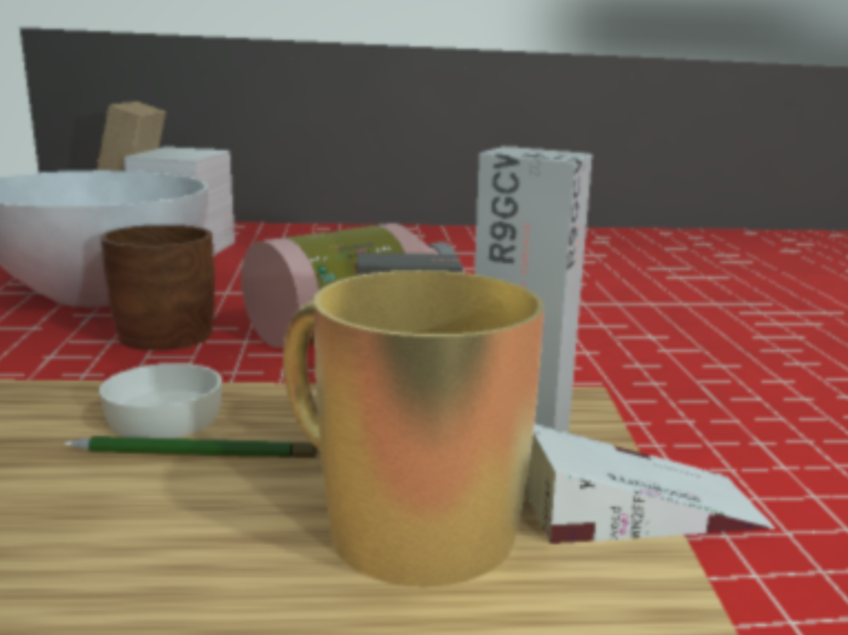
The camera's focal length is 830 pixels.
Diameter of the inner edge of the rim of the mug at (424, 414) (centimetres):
7.8
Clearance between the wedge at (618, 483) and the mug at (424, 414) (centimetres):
0.8
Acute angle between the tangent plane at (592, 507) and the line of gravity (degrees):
0
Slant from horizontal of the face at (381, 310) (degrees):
90
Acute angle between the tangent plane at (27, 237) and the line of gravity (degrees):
13
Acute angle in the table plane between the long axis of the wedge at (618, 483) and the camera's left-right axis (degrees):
7
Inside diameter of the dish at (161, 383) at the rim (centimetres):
5.3
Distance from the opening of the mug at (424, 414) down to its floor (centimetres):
8.9
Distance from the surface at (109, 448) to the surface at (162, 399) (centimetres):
5.6
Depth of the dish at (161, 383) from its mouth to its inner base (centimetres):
1.4
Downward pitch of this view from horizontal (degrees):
18
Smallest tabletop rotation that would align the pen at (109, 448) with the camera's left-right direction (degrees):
3
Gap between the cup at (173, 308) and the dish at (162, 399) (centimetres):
7.3
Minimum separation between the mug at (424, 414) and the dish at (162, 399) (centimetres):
6.8
